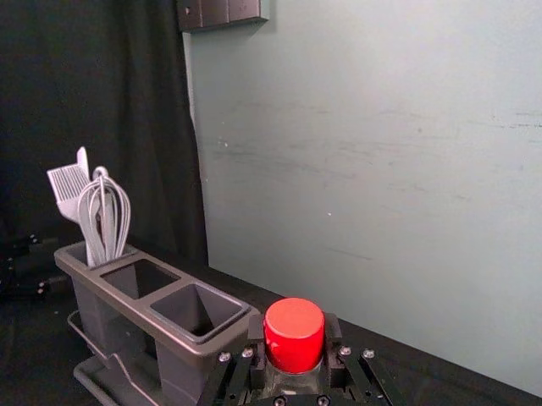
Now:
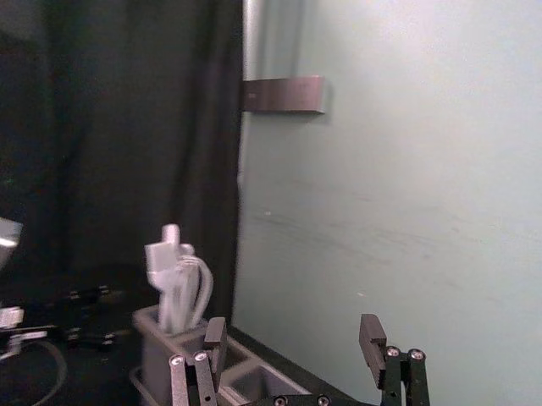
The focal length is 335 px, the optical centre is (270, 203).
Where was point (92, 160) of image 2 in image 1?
[11, 106]
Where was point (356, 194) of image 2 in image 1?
[313, 107]
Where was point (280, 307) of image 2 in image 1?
[253, 240]
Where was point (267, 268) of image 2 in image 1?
[234, 203]
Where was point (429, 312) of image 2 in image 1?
[399, 220]
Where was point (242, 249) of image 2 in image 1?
[206, 187]
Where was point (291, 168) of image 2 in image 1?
[243, 91]
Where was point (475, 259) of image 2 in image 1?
[441, 157]
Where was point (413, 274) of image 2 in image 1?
[380, 184]
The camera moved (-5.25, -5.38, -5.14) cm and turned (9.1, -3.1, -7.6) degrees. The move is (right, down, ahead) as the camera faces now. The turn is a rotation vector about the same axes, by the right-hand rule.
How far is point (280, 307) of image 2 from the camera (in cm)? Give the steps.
Match in image 1: (253, 240)
Lens distortion: small
Without the rotation = (253, 240) rotated by (-9.1, 3.1, 7.6) degrees = (262, 294)
Disparity in x = 262 - 280 = -18 px
Pixels from centre = 262 - 270 = -8 px
Depth = (focal length · move right - pixels from centre · move ahead) / disparity = (335 · (-5.25) - (-8) · (-5.14)) / (-18) = (-1758.75 - 41.12) / (-18) = -1799.87 / (-18) = 100.0 cm
